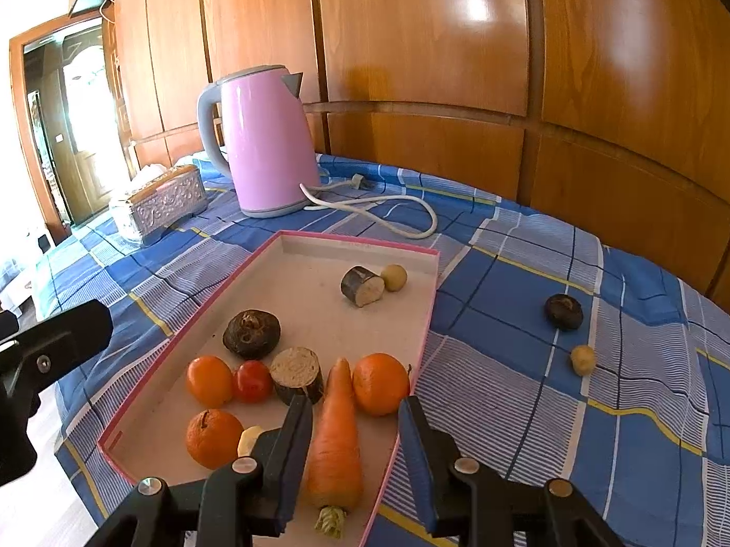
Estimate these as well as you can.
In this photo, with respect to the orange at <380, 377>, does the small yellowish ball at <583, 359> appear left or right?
right
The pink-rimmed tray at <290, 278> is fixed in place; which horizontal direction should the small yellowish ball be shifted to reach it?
left
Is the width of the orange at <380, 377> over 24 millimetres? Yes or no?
yes
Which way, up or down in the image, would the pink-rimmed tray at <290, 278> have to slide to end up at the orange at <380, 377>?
down
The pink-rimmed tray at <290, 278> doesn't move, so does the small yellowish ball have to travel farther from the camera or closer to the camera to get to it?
farther
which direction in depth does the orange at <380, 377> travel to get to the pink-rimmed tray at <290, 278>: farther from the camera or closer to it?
farther
